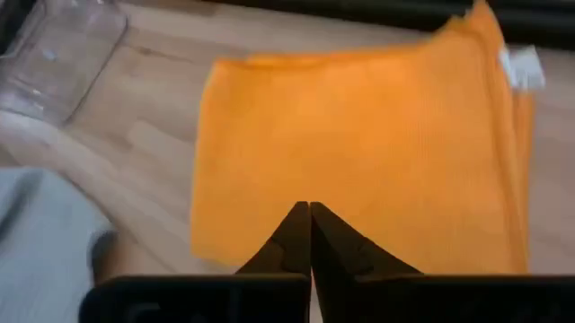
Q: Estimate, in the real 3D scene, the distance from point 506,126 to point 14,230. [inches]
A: 16.5
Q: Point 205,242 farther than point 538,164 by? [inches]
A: 2.0
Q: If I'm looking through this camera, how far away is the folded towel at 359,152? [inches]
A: 6.8
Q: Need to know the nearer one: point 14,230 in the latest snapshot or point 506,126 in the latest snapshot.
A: point 506,126 in the latest snapshot
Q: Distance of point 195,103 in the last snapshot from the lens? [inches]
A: 10.1
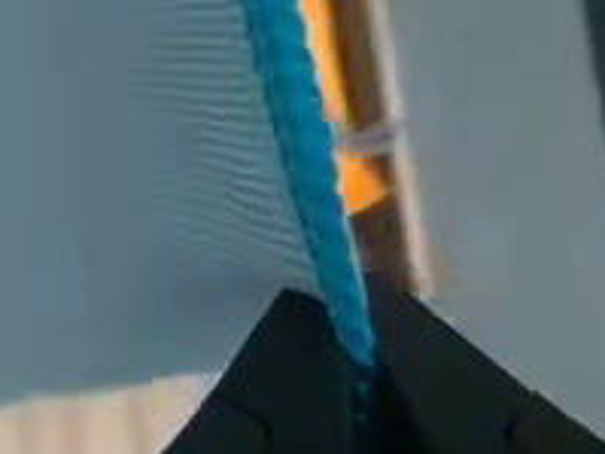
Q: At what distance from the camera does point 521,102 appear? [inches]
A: 65.9
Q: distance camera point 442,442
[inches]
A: 2.8
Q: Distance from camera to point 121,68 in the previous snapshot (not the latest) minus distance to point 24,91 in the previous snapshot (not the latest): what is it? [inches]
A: -2.7
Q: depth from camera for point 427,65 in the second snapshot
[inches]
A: 62.4
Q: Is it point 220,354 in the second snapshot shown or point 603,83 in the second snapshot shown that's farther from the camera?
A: point 603,83 in the second snapshot shown
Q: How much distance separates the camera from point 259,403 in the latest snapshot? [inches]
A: 2.9
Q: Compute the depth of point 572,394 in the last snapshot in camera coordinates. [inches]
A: 66.4
